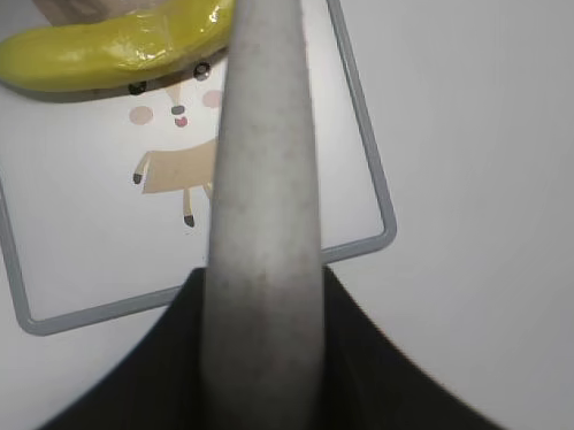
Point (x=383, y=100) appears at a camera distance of 33.8 centimeters.
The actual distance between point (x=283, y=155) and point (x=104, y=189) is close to 25.5 centimeters.
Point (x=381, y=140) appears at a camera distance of 33.8 centimeters.
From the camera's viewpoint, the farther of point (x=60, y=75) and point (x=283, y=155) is point (x=60, y=75).
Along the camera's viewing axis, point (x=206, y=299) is 9.0 centimeters out.
